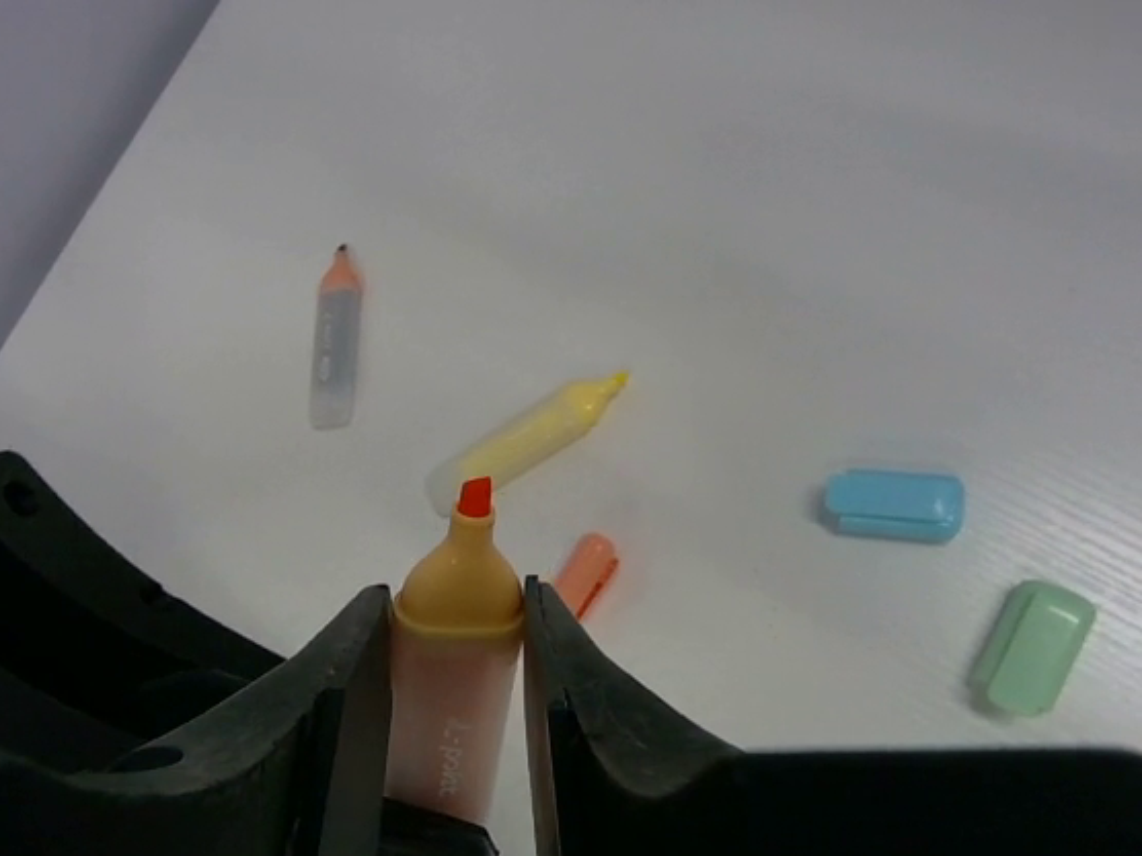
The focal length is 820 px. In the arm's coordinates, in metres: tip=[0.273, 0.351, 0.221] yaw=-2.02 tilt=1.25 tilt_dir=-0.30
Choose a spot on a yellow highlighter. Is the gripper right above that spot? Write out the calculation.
Yellow highlighter: pixel (537, 432)
Where the gripper would land: (460, 603)
Error right in the picture ≈ -0.050 m (as if seen from straight overhead; perspective puts the point's pixel right of the landing spot)
Error up in the picture ≈ 0.115 m
Picture right, in the arm's axes = (cos(yaw), sin(yaw)) = (cos(-2.02), sin(-2.02)) = (-0.434, -0.901)
Picture up, in the arm's axes = (-sin(yaw), cos(yaw)) = (0.901, -0.434)
Move = error right × picture right + error up × picture up = -0.050 × (-0.434, -0.901) + 0.115 × (0.901, -0.434) = (0.125, -0.005) m
New position = tip + move = (0.273, 0.351) + (0.125, -0.005) = (0.398, 0.346) m
Length of the move = √(0.125² + (-0.005)²) = 0.125 m
Lined up (within 0.02 m)? 0.125 ≥ 0.02, so no
